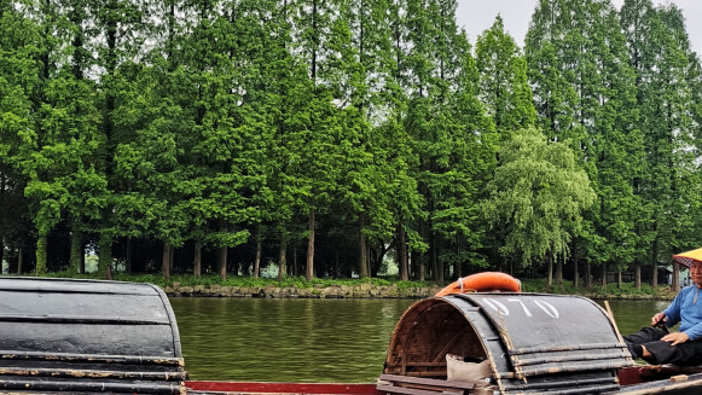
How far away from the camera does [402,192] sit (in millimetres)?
43003

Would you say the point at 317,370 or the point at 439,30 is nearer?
the point at 317,370

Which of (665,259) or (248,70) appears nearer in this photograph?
(248,70)

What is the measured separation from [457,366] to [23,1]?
33.8 m

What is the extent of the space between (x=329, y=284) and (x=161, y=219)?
9721 mm

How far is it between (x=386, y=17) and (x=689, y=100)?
26927mm

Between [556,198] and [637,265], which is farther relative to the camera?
[637,265]

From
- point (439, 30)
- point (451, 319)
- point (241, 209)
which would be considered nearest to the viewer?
point (451, 319)

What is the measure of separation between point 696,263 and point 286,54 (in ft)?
111

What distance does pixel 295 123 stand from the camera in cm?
4010

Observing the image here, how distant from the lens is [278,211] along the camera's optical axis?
127ft

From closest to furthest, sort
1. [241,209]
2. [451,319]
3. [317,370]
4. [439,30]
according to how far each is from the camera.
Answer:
[451,319] → [317,370] → [241,209] → [439,30]

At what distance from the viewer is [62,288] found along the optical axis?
620 cm

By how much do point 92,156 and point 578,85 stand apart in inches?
1343

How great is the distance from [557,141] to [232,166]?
2243cm

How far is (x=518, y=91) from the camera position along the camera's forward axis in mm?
49052

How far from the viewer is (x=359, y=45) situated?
148 feet

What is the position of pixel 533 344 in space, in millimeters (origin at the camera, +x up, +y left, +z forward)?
(-1593, -1956, 7845)

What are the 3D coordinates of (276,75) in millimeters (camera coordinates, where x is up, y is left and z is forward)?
(6879, 4281, 41130)

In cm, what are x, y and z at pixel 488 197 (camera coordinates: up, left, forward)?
(-5, -876, 4706)

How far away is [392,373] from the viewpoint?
374 inches

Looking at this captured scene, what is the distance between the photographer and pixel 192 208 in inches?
1433

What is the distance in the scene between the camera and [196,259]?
3761cm
